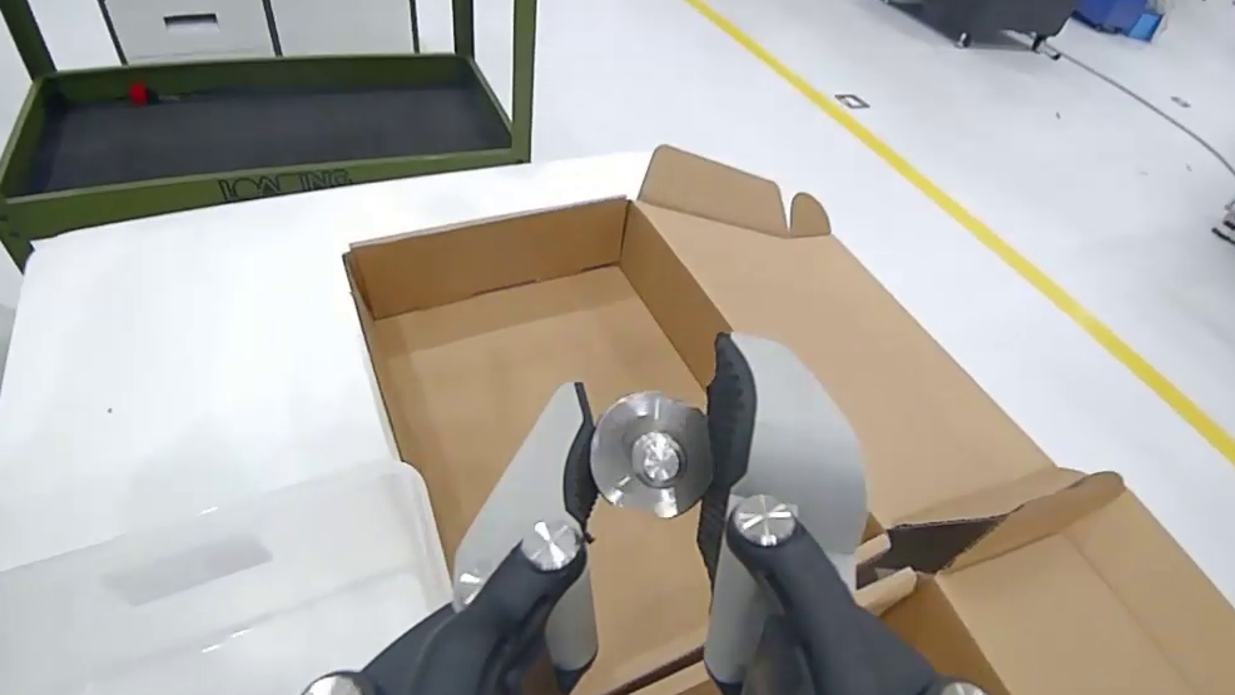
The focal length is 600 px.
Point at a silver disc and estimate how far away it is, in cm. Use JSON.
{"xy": [651, 446], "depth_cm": 11.4}
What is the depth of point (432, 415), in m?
0.399
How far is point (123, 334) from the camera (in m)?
0.402
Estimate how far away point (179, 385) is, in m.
0.386
